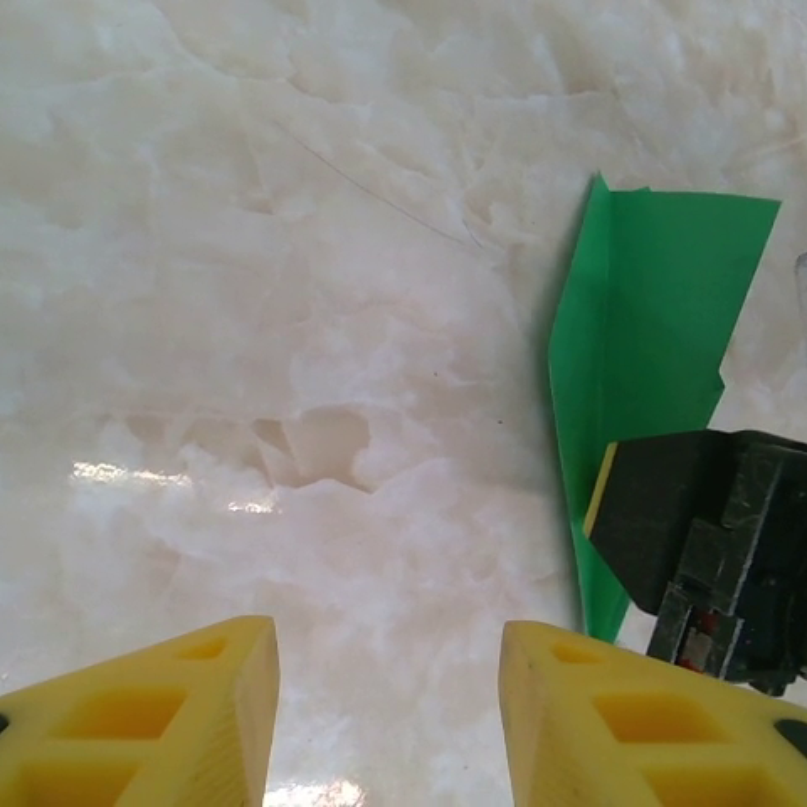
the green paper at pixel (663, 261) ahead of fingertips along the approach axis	7.2 in
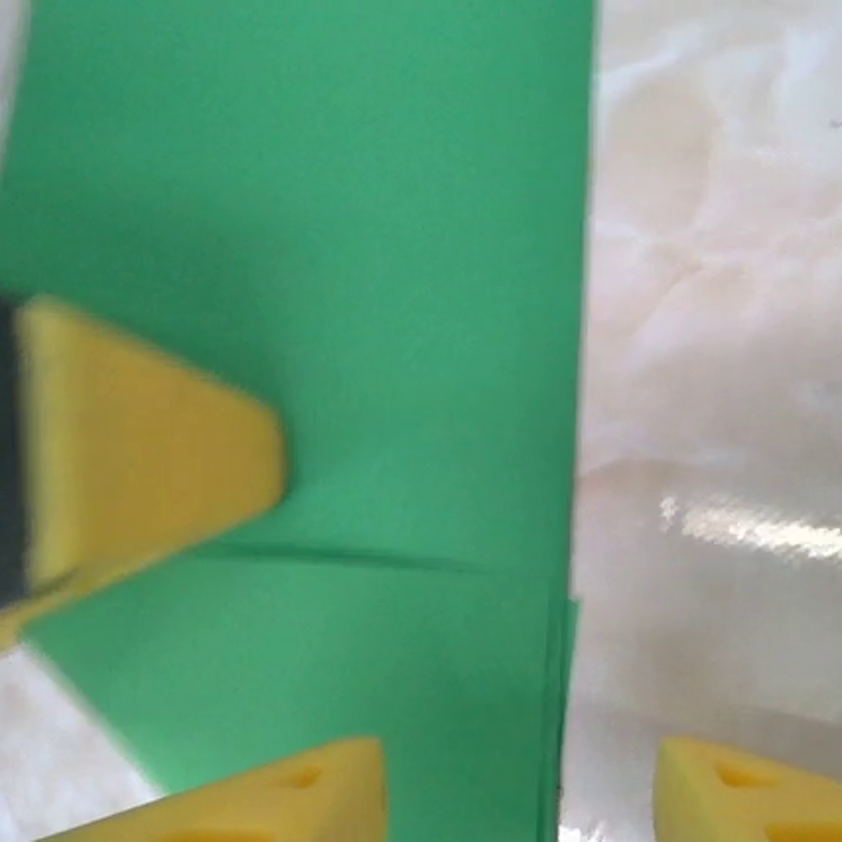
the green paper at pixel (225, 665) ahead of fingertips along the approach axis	2.5 in
